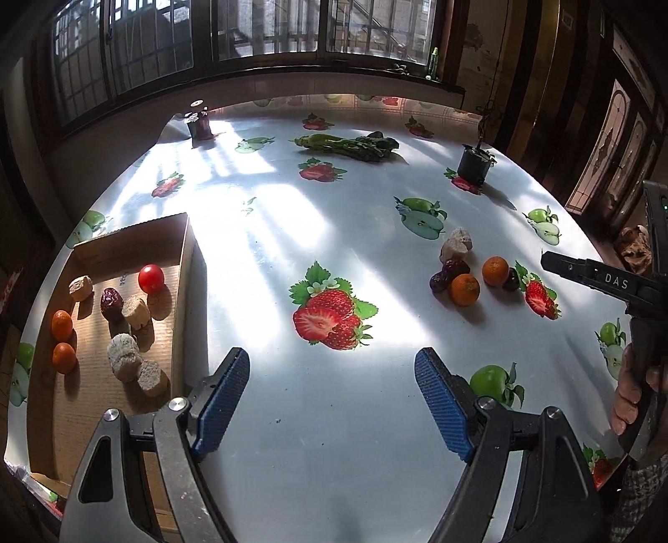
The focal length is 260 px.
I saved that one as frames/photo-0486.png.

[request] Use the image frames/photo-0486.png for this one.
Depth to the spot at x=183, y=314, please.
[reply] The spot at x=183, y=314 sits about 20.2cm away.
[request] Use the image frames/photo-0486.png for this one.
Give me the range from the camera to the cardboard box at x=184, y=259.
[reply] 21.6cm or so.
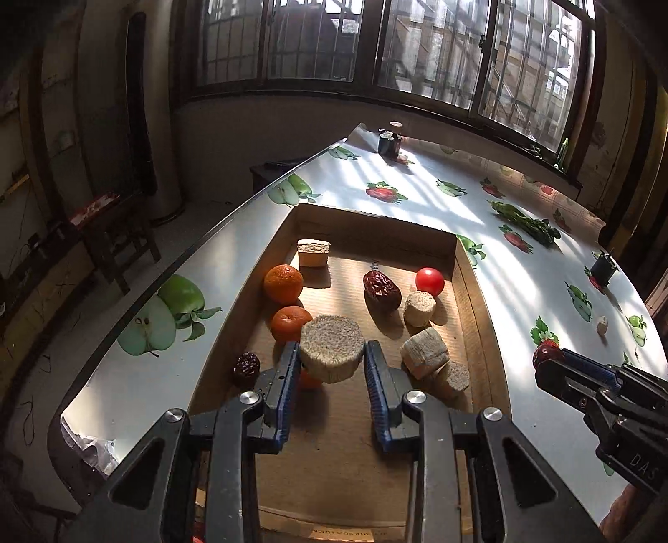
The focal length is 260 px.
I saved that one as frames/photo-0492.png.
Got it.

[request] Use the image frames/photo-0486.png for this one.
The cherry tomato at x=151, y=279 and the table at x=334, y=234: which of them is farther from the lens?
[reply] I think the table.
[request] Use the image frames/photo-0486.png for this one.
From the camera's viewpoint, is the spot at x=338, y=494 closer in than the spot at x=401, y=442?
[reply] Yes.
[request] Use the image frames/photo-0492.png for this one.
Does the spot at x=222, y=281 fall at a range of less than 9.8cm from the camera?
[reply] No.
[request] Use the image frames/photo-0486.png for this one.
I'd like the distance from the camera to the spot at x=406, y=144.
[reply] Looks like 49.4cm.
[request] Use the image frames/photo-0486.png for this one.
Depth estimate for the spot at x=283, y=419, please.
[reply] It's 16.5cm away.
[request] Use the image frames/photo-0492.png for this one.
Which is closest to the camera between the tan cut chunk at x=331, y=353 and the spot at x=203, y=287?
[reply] Closer: the tan cut chunk at x=331, y=353
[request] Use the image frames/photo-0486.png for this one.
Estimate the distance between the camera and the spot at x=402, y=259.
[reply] The depth is 27.0cm.
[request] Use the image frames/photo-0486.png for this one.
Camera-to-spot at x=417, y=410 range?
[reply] The spot at x=417, y=410 sits about 17.2cm away.
